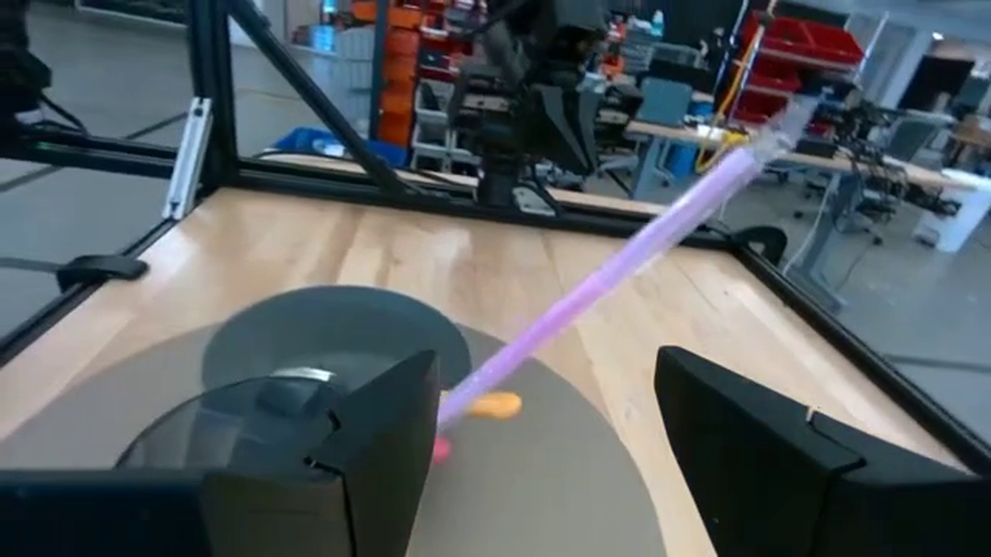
Prompt: How far does the TCP still need to travel forward to reach the level of the purple handle at pixel (x=606, y=277)?
Options: 42 mm | 79 mm | 149 mm | 22 mm
Response: 42 mm

Prompt: The purple handle at pixel (x=606, y=277) sideways from the fingers: how far?
Options: 21 mm left | 21 mm right
Response: 21 mm right

